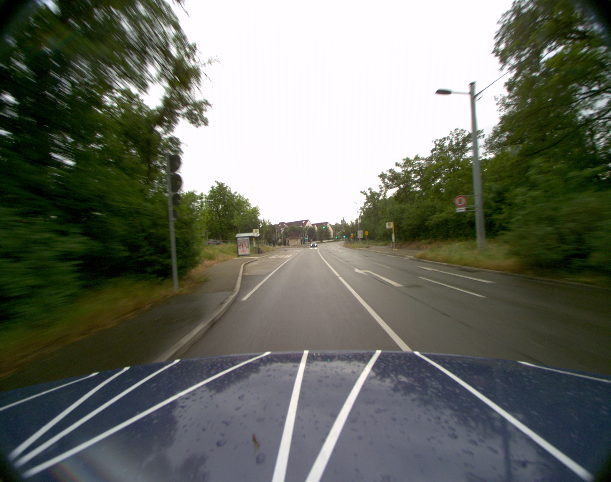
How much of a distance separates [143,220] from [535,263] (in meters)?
12.8

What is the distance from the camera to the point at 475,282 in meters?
9.44

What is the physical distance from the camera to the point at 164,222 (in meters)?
6.53

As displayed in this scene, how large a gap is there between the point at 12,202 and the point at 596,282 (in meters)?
13.2

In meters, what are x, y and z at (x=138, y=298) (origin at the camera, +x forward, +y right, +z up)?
(5.27, -4.14, -1.35)

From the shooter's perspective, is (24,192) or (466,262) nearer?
(24,192)

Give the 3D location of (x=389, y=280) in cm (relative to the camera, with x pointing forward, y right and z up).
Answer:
(862, 334, -148)

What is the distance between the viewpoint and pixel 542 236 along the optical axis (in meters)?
6.63

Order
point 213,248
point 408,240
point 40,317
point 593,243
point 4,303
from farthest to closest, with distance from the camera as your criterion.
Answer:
point 408,240 → point 213,248 → point 593,243 → point 40,317 → point 4,303

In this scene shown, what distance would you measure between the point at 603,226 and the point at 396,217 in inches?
985

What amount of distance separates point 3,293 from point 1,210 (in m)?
2.34

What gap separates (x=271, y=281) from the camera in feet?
31.0

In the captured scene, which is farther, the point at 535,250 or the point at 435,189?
the point at 435,189

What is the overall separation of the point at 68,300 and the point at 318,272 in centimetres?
905

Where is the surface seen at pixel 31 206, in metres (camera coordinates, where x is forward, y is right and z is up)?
(3.82, -4.89, 0.66)

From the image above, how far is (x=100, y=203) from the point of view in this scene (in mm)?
4585

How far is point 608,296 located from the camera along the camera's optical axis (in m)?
5.18

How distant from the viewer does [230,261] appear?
2025cm

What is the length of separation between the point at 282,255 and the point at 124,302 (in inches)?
864

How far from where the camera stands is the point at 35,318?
3462mm

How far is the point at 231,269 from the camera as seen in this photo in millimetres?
13538

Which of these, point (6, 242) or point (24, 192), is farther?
point (24, 192)

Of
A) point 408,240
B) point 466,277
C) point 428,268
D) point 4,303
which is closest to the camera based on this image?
point 4,303
